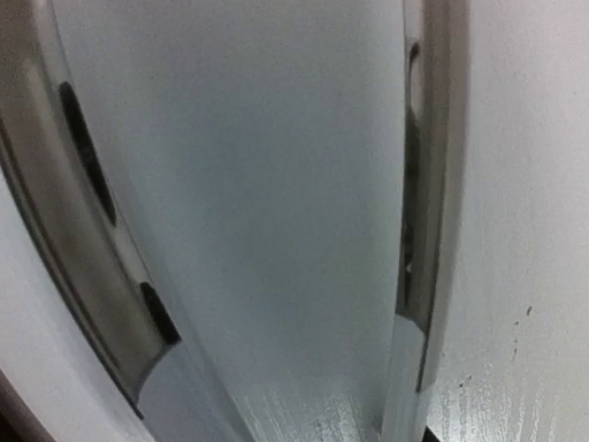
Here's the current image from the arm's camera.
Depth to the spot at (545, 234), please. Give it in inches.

around 2.8 inches

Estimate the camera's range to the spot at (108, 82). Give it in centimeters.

around 6.4 centimeters

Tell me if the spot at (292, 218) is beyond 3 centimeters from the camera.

yes

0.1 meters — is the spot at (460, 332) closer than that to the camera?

yes

